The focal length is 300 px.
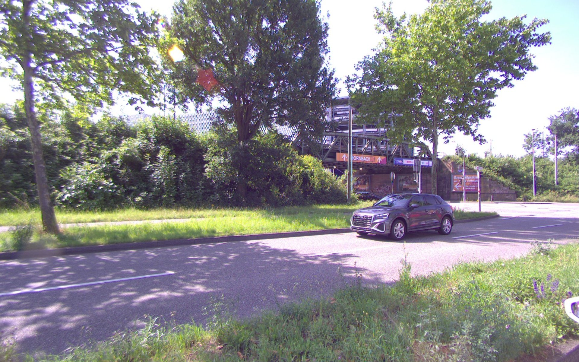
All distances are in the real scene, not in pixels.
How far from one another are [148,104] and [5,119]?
60.8 ft

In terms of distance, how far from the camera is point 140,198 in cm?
1912

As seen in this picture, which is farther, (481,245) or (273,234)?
(273,234)

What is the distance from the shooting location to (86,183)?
1743 cm

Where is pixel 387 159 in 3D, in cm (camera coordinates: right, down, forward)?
(1390, -334, 4335)

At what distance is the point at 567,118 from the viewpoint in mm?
60305

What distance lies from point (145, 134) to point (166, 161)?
192 inches

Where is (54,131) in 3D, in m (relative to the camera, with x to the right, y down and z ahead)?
(-17.48, -3.66, 21.89)

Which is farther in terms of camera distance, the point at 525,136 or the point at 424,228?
the point at 525,136

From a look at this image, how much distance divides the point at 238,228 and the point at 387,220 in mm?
5059

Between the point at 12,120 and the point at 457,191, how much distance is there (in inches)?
2091

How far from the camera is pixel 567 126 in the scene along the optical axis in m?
60.7

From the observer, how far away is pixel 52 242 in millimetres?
7287

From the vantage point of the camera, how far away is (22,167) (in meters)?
17.7

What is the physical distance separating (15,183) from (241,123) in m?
13.7

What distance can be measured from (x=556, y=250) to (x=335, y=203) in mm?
18443

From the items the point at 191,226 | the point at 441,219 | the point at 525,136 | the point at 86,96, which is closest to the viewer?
the point at 191,226

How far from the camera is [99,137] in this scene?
883 inches

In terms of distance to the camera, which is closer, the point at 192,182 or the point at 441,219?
the point at 441,219

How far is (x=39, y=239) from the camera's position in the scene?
7285mm

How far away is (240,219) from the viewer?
11.9m

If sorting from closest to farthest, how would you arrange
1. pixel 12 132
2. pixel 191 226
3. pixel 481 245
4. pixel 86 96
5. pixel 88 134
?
1. pixel 481 245
2. pixel 191 226
3. pixel 86 96
4. pixel 12 132
5. pixel 88 134

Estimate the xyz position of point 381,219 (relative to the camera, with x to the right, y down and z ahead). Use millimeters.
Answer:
(3108, 1219, 10288)
